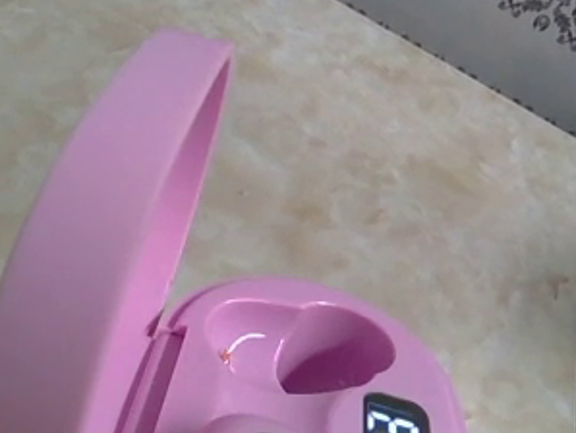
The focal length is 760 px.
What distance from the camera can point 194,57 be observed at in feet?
0.250

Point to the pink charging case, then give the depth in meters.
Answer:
[89, 321], 0.059 meters

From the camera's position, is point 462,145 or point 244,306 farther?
point 462,145

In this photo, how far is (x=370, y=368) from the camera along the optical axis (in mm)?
101

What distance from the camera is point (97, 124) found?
2.61 inches

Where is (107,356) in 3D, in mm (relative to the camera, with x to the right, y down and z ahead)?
(-14, 11, 60)

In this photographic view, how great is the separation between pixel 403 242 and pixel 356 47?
21.0 centimetres

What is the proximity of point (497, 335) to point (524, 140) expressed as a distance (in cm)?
22.7

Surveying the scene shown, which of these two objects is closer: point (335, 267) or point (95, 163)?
point (95, 163)

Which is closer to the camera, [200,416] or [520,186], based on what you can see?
[200,416]

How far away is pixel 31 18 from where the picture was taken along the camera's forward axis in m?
0.447

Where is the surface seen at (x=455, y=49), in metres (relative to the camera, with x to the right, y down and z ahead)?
(0.153, -0.153, 0.700)

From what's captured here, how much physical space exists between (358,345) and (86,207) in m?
0.054

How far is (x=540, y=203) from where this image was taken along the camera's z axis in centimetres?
53.1

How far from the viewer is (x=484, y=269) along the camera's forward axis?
45.0 centimetres

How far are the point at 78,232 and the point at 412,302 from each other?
1.169ft

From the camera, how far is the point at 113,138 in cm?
6.6

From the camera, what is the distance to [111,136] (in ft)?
0.215
